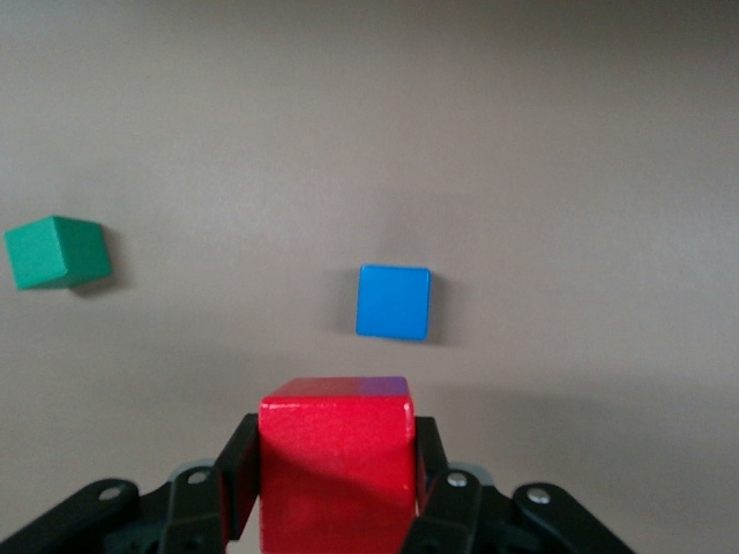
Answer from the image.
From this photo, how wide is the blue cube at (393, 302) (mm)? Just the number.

49

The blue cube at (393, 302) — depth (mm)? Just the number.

299

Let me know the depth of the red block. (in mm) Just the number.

141

